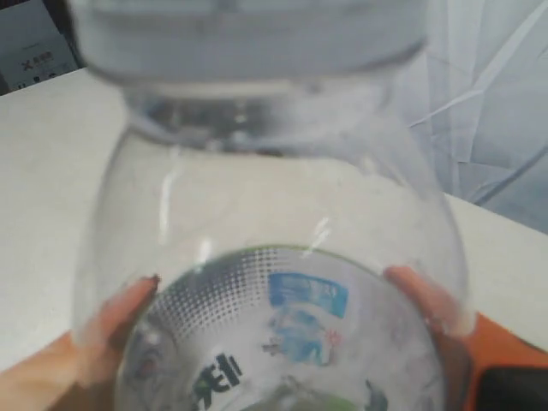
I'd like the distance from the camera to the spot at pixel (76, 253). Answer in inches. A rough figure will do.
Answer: It's 13 in away.
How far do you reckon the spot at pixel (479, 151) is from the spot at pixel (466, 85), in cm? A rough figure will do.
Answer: Just about 6 cm.
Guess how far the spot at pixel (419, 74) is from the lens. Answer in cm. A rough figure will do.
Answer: It's about 39 cm away.
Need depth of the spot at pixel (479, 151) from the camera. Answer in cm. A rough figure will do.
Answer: Estimated at 39 cm.
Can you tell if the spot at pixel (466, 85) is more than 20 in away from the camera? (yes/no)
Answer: No
